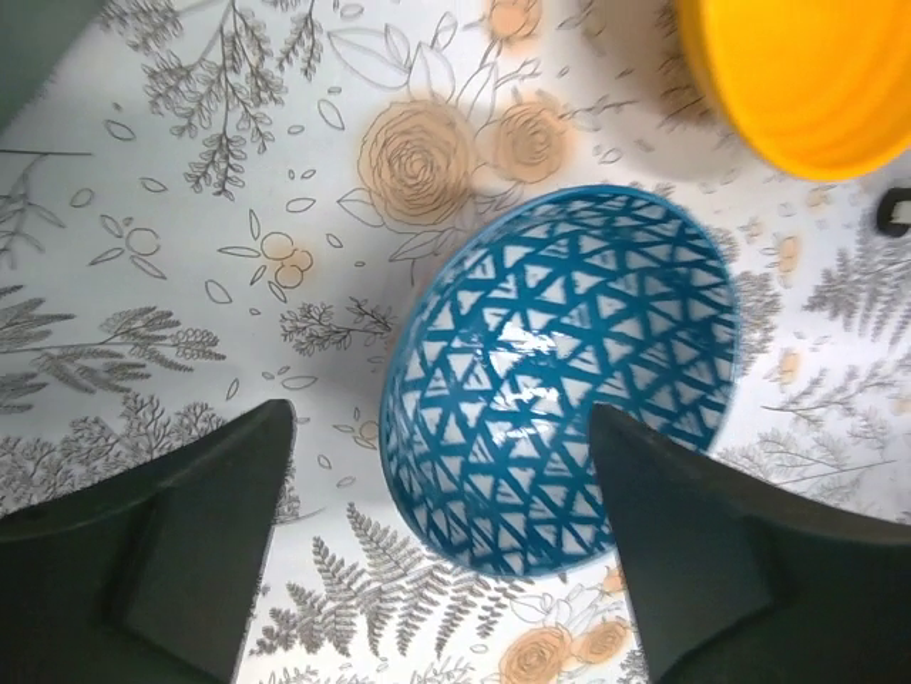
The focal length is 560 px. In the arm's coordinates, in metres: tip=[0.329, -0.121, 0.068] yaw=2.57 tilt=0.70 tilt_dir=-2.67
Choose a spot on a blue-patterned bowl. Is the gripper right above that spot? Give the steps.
Blue-patterned bowl: at (592, 295)
Spot straight below the gripper: (404, 380)
Offset right in the picture: about 0.070 m
Offset up in the picture: about 0.021 m
Picture right, in the arm's axes = (cos(yaw), sin(yaw)) = (cos(2.57), sin(2.57)) = (-0.841, 0.541)
Picture up, in the arm's axes = (-sin(yaw), cos(yaw)) = (-0.541, -0.841)
Move = offset right * picture right + offset up * picture up = 0.070 * (-0.841, 0.541) + 0.021 * (-0.541, -0.841) = (-0.070, 0.020) m
Goal = tip + move = (0.329, -0.121) + (-0.070, 0.020) = (0.259, -0.101) m
Distance to move = sqrt((-0.070)^2 + 0.020^2) = 0.073 m
Lined up (within 0.02 m)? 0.073 >= 0.02, so no
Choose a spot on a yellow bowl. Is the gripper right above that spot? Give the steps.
Yellow bowl: at (807, 77)
Spot straight below the gripper: (404, 380)
Offset right in the picture: about 0.153 m
Offset up in the picture: about 0.097 m
Picture right, in the arm's axes = (cos(yaw), sin(yaw)) = (cos(2.57), sin(2.57)) = (-0.841, 0.541)
Picture up, in the arm's axes = (-sin(yaw), cos(yaw)) = (-0.541, -0.841)
Move = offset right * picture right + offset up * picture up = 0.153 * (-0.841, 0.541) + 0.097 * (-0.541, -0.841) = (-0.181, 0.001) m
Goal = tip + move = (0.329, -0.121) + (-0.181, 0.001) = (0.148, -0.120) m
Distance to move = sqrt((-0.181)^2 + 0.001^2) = 0.181 m
Lined up (within 0.02 m)? 0.181 >= 0.02, so no
